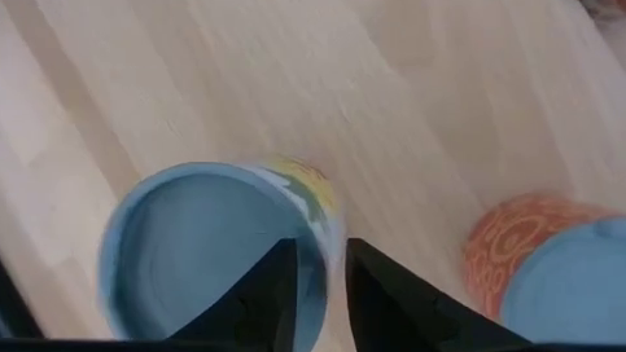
**From the camera, how far is the spot at pixel [526, 38]? Report lengths in cm.**
~17.2 centimetres

**Which of the spot at pixel [565, 75] and the spot at pixel [290, 321] is at the greater distance from the camera?**
the spot at pixel [565, 75]

**Along the viewing direction, how far away is the spot at pixel [158, 187]? Report lengths in cm.**
~11.9 centimetres

**What is the distance between the camera and the spot at pixel [35, 29]? Report lengths in cm.**
~25.3 centimetres

**From where this photo was taken, how far away is the spot at pixel [402, 262]? Report lengths in cm.**
~18.6 centimetres

**how far is it the spot at pixel [35, 29] to the spot at pixel [565, 75]
Report lengths in cm.**
~29.1 centimetres

**Tell me how far into the scene the spot at pixel [31, 144] sits, measured from the camera. Report lengths in cm.**
~25.8 centimetres

